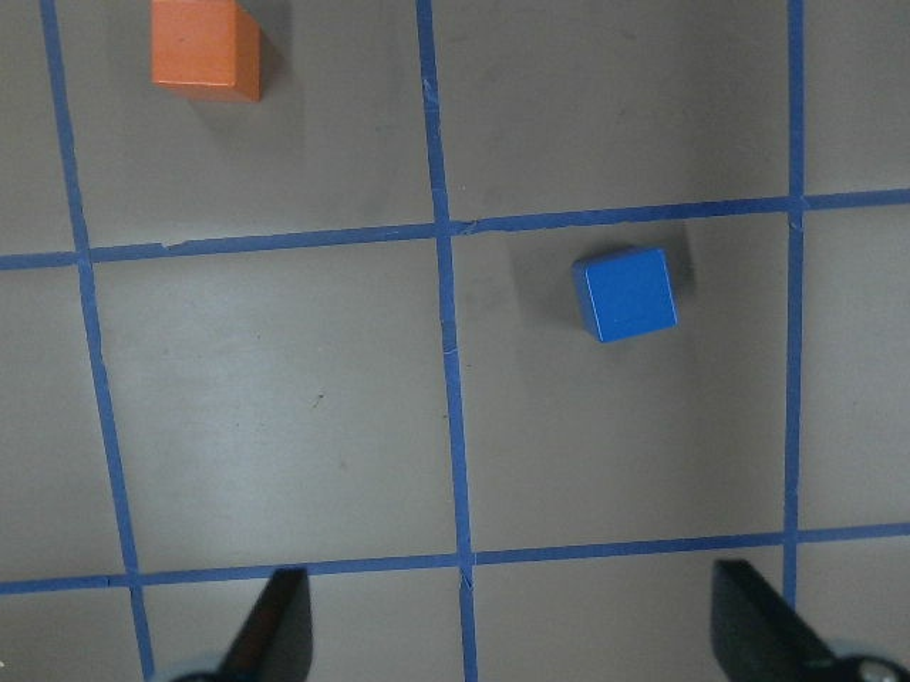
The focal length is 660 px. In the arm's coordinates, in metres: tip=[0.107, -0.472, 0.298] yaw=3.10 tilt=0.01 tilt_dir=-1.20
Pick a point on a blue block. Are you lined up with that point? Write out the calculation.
Blue block: pixel (623, 290)
Going straight down, the gripper lands at: (479, 381)
Offset right in the image: about 0.087 m
Offset up in the image: about 0.063 m
Image right, in the arm's axes = (cos(yaw), sin(yaw)) = (cos(3.10), sin(3.10)) = (-0.999, 0.042)
Image up, in the arm's axes = (-sin(yaw), cos(yaw)) = (-0.042, -0.999)
Move = offset right * image right + offset up * image up = 0.087 * (-0.999, 0.042) + 0.063 * (-0.042, -0.999) = (-0.090, -0.059) m
Goal = tip + move = (0.107, -0.472) + (-0.090, -0.059) = (0.017, -0.531) m
Length of the move = sqrt((-0.090)^2 + (-0.059)^2) = 0.108 m
Lined up (within 0.02 m)? 0.108 >= 0.02, so no
